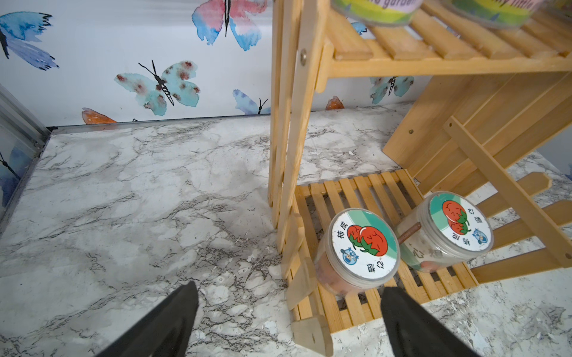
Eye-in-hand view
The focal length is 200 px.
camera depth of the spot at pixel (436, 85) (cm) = 33
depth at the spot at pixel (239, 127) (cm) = 45
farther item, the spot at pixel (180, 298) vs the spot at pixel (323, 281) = spot at pixel (323, 281)
